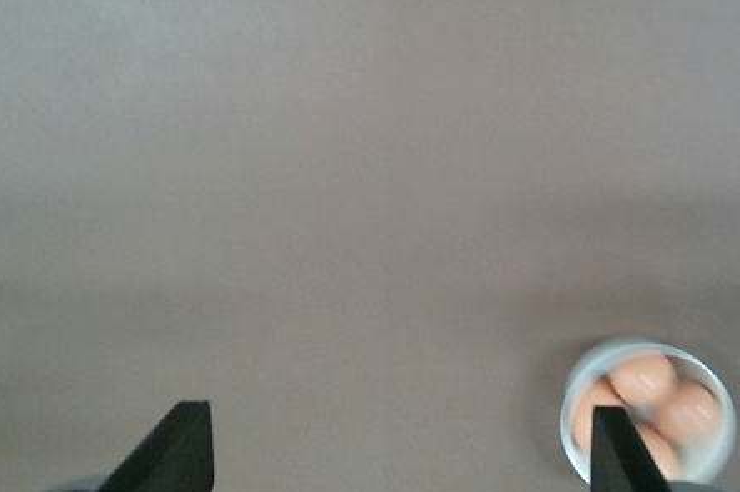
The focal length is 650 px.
horizontal and vertical TCP correction for the white bowl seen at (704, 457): right: 196 mm and down: 170 mm
the white bowl forward offset from the jaw tips along the gripper's axis: 277 mm
the brown egg seen at (689, 416) left/right of gripper: right
the brown egg seen at (689, 416) ahead of fingertips along the gripper's axis: 268 mm
